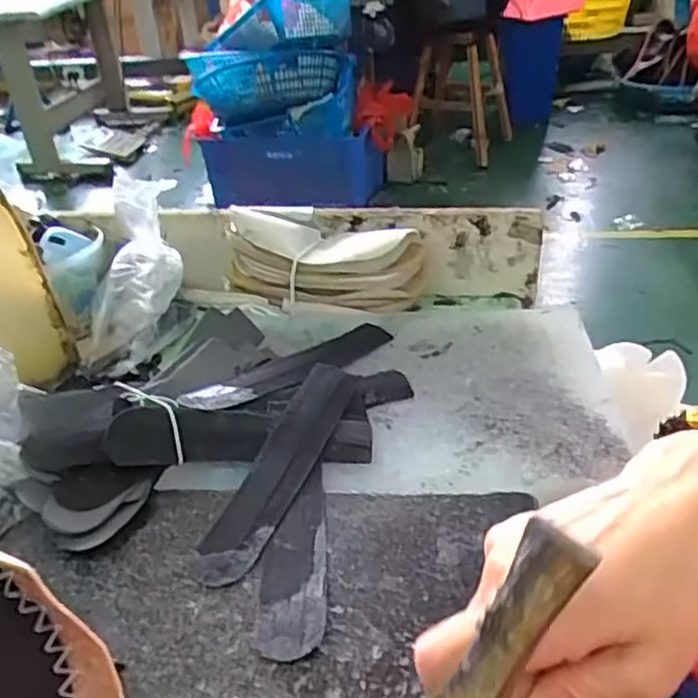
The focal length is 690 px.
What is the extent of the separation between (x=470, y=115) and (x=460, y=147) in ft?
0.42

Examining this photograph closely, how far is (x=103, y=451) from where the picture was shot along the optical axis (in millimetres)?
416

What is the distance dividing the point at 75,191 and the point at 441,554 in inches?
106.82

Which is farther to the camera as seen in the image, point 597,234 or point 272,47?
point 597,234

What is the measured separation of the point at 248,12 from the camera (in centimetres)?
194.9

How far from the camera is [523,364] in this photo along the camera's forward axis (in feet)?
1.67

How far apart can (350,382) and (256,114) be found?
5.982 feet

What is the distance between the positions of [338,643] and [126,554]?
13.3 centimetres

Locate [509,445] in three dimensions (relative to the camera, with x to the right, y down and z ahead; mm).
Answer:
(103, 62, 442)

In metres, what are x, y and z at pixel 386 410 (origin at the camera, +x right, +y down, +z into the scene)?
(0.026, 0.042, 0.474)

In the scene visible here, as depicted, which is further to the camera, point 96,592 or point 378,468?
point 378,468

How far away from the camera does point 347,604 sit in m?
0.35

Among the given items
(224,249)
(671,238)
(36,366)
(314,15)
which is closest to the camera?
(36,366)

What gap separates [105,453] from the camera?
416 mm

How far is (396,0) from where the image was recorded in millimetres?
2155

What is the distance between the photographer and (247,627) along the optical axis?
13.58 inches

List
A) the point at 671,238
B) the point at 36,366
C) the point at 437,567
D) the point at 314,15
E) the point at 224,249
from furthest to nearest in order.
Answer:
the point at 671,238, the point at 314,15, the point at 224,249, the point at 36,366, the point at 437,567

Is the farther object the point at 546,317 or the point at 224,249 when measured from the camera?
the point at 224,249

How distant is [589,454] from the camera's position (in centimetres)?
43.0

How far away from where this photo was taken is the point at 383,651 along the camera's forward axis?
1.083 ft

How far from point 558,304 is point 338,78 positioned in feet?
3.03

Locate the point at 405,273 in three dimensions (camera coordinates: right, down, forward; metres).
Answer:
(0.047, -0.063, 0.575)

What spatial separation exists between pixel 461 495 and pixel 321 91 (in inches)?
72.95
